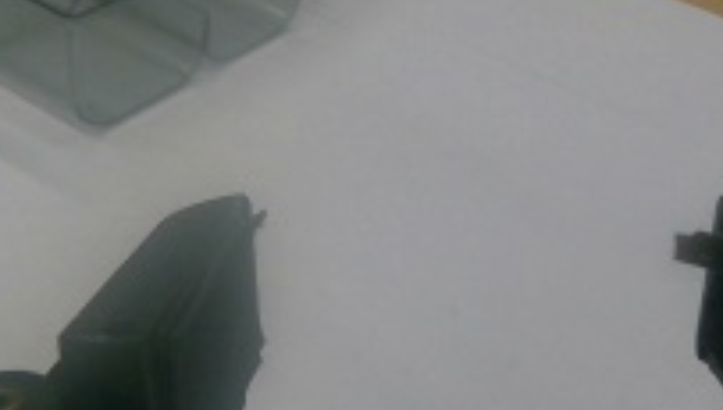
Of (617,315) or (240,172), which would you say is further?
(240,172)

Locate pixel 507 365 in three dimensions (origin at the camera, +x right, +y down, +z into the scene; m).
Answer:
(0.042, 0.046, 0.217)

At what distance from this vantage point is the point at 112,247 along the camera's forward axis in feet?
0.74

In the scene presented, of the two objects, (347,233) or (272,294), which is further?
(347,233)

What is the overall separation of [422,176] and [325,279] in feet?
0.21

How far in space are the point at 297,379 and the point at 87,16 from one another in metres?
0.12

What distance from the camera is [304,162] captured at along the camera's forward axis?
27.1 cm

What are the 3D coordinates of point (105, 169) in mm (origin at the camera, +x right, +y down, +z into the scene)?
(-80, -11, 251)

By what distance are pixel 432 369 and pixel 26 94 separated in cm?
16.4

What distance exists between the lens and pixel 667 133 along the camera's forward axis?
1.075 ft

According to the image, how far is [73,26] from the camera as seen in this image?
229mm

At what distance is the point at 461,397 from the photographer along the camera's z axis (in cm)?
20.6

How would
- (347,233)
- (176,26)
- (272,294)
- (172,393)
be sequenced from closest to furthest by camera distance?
1. (172,393)
2. (272,294)
3. (347,233)
4. (176,26)

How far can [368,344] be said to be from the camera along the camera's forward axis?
8.47 inches

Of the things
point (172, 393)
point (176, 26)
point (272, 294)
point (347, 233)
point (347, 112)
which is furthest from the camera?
point (347, 112)

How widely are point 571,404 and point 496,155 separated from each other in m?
0.11

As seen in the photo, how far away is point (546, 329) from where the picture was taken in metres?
0.23

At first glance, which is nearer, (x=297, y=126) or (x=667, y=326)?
(x=667, y=326)

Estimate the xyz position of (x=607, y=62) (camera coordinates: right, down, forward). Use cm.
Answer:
(11.9, -6.8, 36.7)

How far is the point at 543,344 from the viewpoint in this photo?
0.739 feet

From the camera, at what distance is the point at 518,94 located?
331 millimetres

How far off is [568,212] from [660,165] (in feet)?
0.20

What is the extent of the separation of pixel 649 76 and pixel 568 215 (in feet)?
0.42
